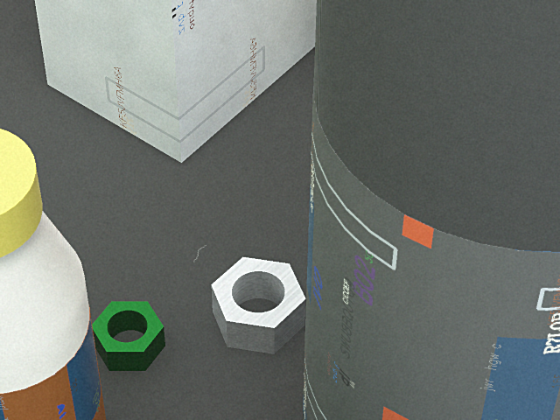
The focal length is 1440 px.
1. Please report the distance between the lens and the nut at column 253, row 286. Use centimetres. Tell me briefly.
Depth: 45.4 cm.
2. Estimate how far the point at column 138, row 406 lies from the nut at column 253, row 286 in the physical scene. Use centimetres. Tell me briefly.
Best guess: 5.4 cm.
3. Check: the point at column 536, row 157 nearer than 16 cm to camera?
no
